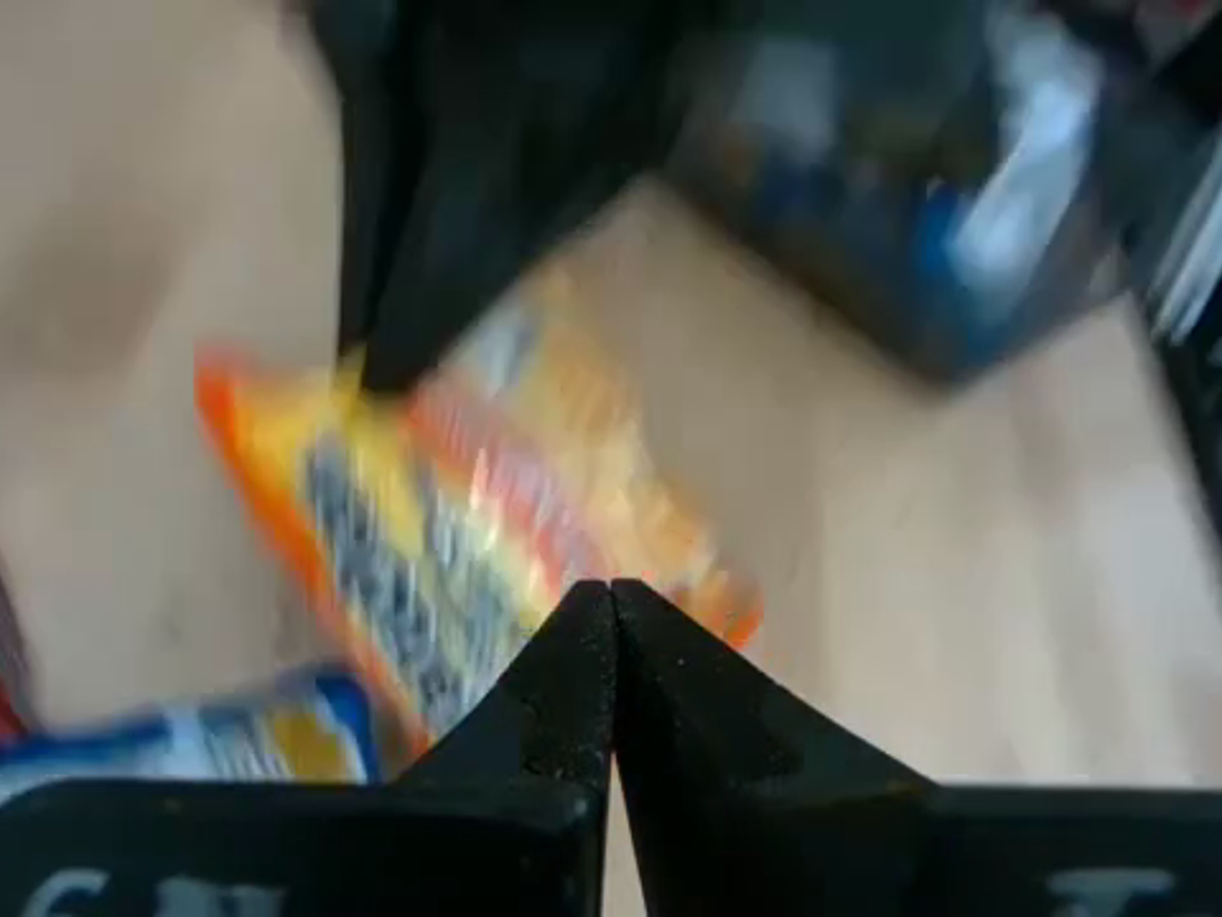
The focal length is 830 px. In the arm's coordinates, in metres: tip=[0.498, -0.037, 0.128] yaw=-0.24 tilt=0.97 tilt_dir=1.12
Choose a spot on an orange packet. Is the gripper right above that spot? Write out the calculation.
Orange packet: at (467, 533)
Spot straight below the gripper: (426, 808)
Error right in the image ≈ -0.003 m
Error up in the image ≈ 0.051 m
Image right, in the arm's axes = (cos(yaw), sin(yaw)) = (cos(-0.24), sin(-0.24)) = (0.971, -0.238)
Image up, in the arm's axes = (-sin(yaw), cos(yaw)) = (0.238, 0.971)
Move = error right · image right + error up · image up = -0.003 · (0.971, -0.238) + 0.051 · (0.238, 0.971) = (0.009, 0.050) m
Target = tip + move = (0.498, -0.037) + (0.009, 0.050) = (0.507, 0.013) m
Distance to move = √(0.009² + 0.050²) = 0.051 m
Lined up (within 0.02 m)? 0.051 ≥ 0.02, so no
